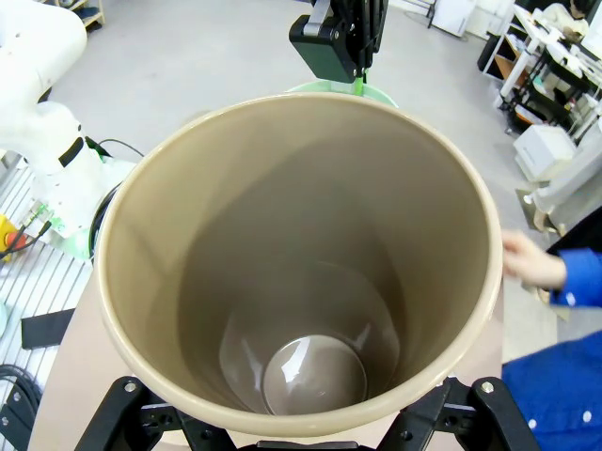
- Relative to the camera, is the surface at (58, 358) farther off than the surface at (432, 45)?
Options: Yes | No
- No
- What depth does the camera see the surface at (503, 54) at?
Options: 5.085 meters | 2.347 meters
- 2.347 meters
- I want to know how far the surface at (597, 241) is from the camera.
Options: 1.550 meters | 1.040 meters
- 1.040 meters
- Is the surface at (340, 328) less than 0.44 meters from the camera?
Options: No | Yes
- Yes
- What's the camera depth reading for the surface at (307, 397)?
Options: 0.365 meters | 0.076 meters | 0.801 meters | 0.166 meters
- 0.166 meters
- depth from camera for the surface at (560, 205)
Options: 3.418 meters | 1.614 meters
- 1.614 meters
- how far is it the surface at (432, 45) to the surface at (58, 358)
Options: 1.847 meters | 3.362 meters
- 3.362 meters
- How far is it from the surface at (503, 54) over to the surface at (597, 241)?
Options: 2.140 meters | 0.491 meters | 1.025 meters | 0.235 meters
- 2.140 meters
